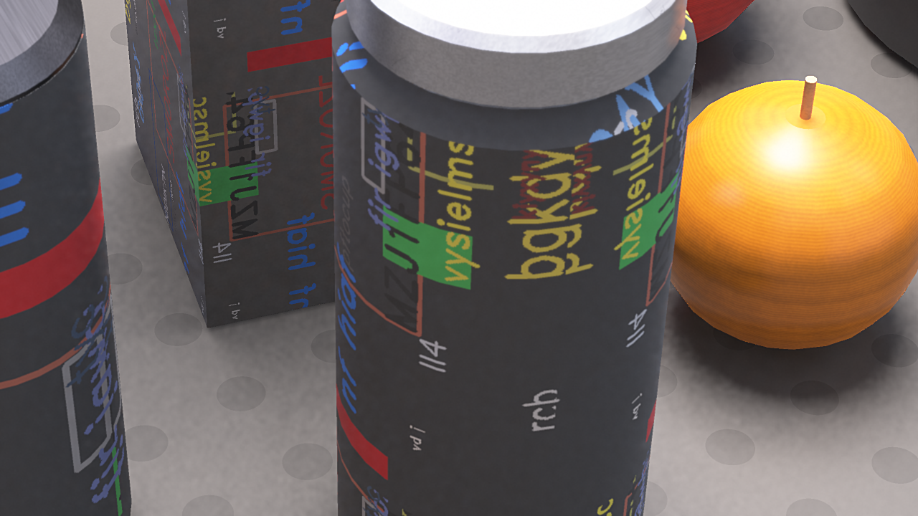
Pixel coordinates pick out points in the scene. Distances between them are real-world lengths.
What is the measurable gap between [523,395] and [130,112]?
209mm

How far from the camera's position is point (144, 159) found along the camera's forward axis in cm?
58.8

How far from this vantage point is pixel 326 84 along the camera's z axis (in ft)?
1.674

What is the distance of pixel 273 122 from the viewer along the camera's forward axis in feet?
1.681

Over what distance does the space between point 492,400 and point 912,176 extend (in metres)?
0.138

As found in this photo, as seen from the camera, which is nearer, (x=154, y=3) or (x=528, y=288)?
(x=528, y=288)

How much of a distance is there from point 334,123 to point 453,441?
6.4cm

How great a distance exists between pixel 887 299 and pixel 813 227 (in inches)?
1.13

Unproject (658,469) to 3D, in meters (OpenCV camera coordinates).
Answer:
(0.043, 0.046, 0.517)

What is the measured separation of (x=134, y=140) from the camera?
59.6 cm

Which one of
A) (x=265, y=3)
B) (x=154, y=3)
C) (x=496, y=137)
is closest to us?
(x=496, y=137)

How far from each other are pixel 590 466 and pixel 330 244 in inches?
4.54

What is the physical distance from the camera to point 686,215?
1.705 ft

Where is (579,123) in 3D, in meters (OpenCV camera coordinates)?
(0.020, -0.022, 0.392)

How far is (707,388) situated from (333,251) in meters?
0.090

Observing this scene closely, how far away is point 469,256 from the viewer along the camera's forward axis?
0.407m

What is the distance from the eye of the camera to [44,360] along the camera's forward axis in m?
0.440

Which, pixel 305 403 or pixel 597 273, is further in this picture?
pixel 305 403

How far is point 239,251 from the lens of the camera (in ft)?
1.750

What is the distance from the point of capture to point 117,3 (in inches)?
25.14

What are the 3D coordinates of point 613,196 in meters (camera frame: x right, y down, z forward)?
(0.026, -0.010, 0.403)

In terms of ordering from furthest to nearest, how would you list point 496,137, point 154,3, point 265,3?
point 154,3, point 265,3, point 496,137
